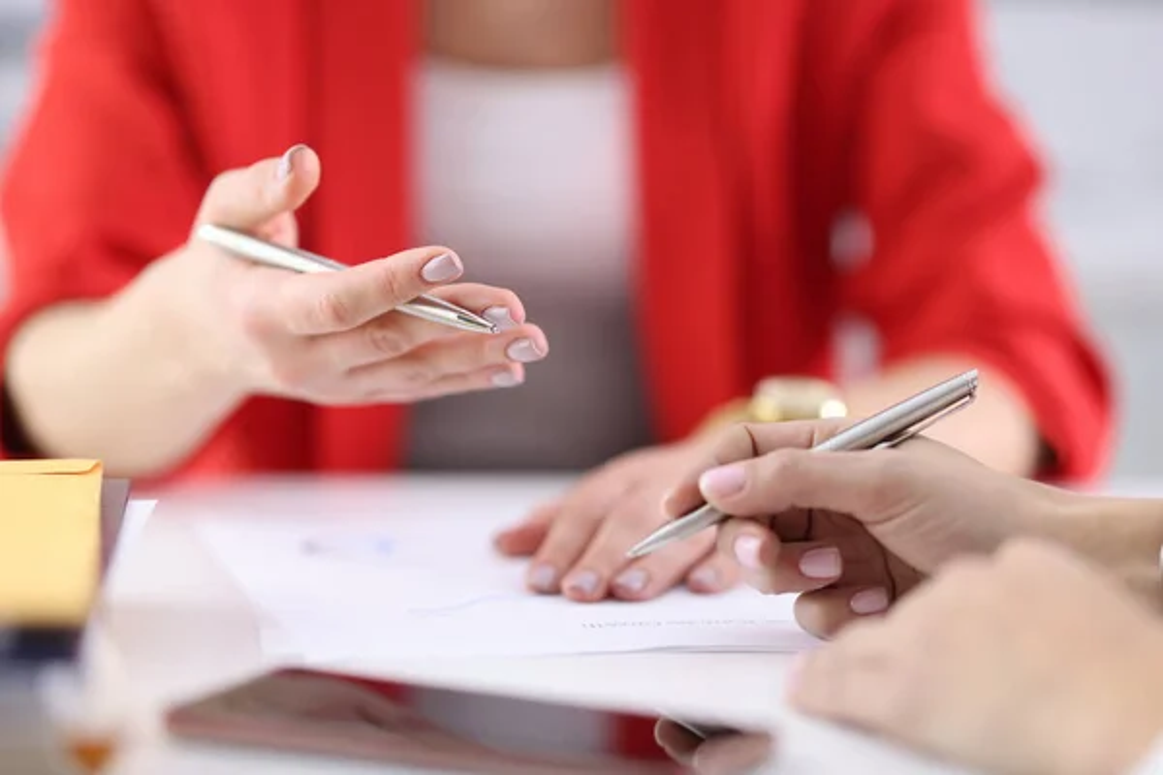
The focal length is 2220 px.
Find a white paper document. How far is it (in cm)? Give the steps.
Pixel: (460, 593)
Endpoints: (204, 541), (809, 640)
Apparent size = √((809 - 204)² + (640 - 541)²) = 613 px
Actual size ≈ 23.1 cm
Distance from the camera = focal length × actual size / apparent size = 2220 × 23.1 / 613 = 83.7 cm
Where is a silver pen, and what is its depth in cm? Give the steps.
Pixel: (844, 440)
Endpoints: (627, 553), (975, 382)
Apparent size = √((975 - 627)² + (553 - 382)²) = 388 px
Actual size ≈ 13.2 cm
Distance from the camera = focal length × actual size / apparent size = 2220 × 13.2 / 388 = 75.5 cm
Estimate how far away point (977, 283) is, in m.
1.273
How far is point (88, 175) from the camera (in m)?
1.180
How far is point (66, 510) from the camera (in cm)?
75.8
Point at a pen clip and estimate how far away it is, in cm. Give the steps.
Pixel: (925, 423)
Endpoints: (873, 448), (975, 394)
Apparent size = √((975 - 873)² + (448 - 394)²) = 115 px
Actual size ≈ 3.9 cm
Distance from the camera = focal length × actual size / apparent size = 2220 × 3.9 / 115 = 75.3 cm
